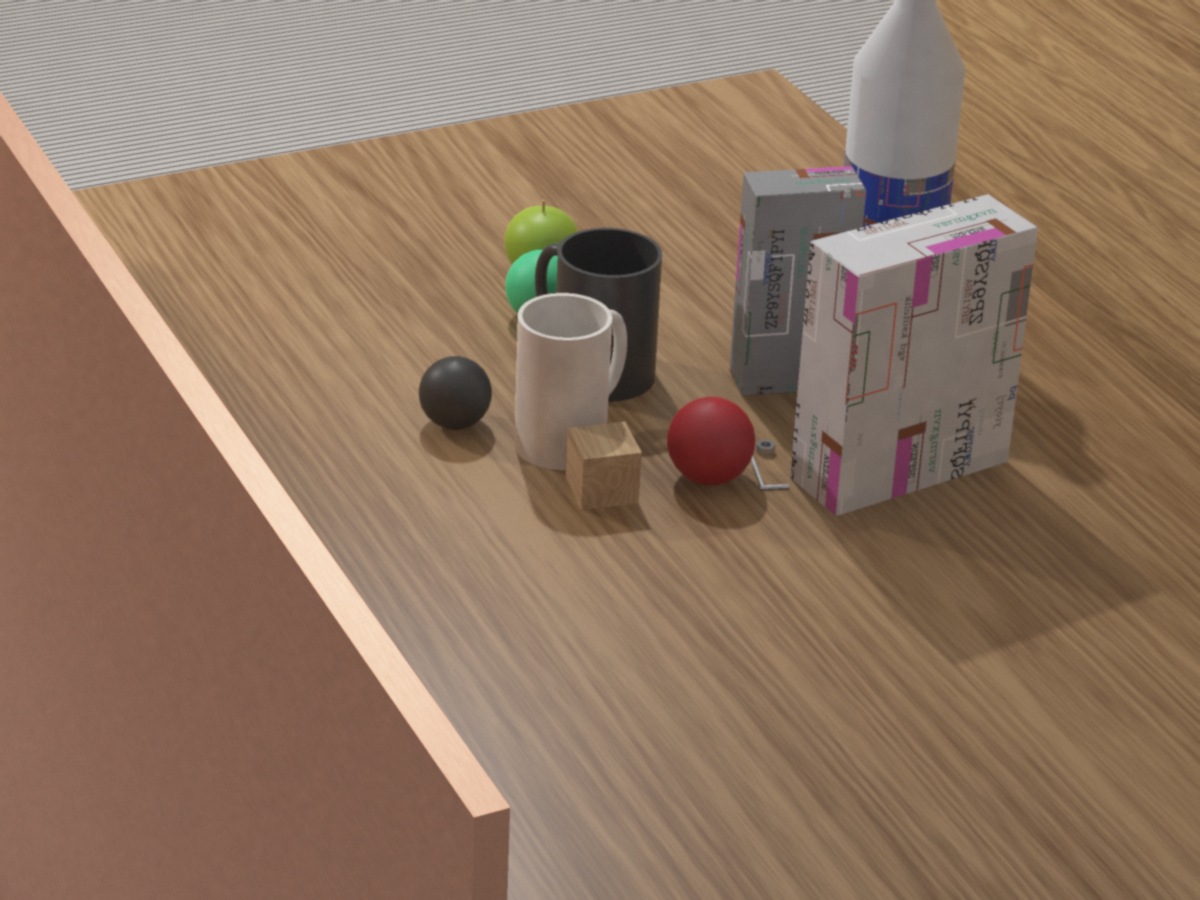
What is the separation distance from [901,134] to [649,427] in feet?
0.994

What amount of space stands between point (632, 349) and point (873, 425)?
0.753 ft

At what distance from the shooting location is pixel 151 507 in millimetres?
1983

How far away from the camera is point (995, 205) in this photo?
7.415ft

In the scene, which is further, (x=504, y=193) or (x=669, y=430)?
(x=504, y=193)

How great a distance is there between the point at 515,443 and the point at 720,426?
0.170m

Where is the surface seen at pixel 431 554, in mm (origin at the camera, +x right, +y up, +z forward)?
(-122, -76, 2204)

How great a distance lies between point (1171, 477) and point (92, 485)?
2.689 feet

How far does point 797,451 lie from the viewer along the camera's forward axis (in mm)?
2290

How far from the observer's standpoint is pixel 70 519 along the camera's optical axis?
7.214 ft

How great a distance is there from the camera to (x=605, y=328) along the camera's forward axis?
89.13 inches

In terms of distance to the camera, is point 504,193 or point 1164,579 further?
point 504,193

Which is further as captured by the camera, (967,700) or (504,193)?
(504,193)

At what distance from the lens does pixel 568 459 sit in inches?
89.86

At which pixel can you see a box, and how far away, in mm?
[782,267], 2353 mm

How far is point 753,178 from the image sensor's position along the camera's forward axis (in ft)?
7.676

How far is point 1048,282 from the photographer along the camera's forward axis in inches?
113.99

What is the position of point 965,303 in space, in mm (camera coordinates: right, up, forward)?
(268, 107, 2231)
